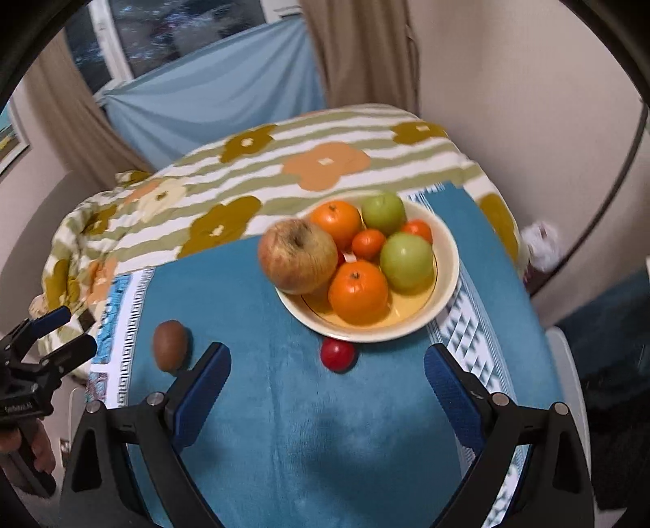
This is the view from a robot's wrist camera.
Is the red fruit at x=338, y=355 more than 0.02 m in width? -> yes
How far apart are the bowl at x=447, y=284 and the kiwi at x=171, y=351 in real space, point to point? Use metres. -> 0.301
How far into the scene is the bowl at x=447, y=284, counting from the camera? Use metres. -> 0.220
